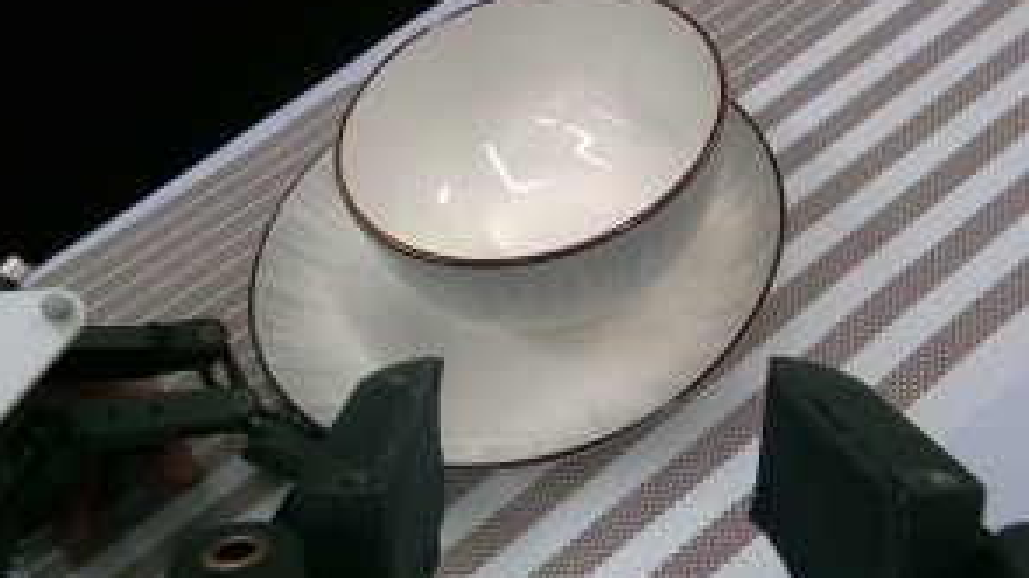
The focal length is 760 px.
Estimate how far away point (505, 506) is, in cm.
23.3
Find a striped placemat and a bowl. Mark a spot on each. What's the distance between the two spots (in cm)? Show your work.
Striped placemat: at (1013, 117), depth ≈ 27.0 cm
Bowl: at (530, 134), depth ≈ 26.5 cm
Offset across the image ≈ 17.3 cm
Depth offset = 27.0 − 26.5 = 0.5 cm
Distance = √(offset across the image² + depth offset²) = √(17.3² + 0.5²) = 17.3 cm
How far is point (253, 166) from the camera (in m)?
0.352
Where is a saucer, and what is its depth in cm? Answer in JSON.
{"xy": [544, 390], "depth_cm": 24.2}
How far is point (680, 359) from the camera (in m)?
0.232
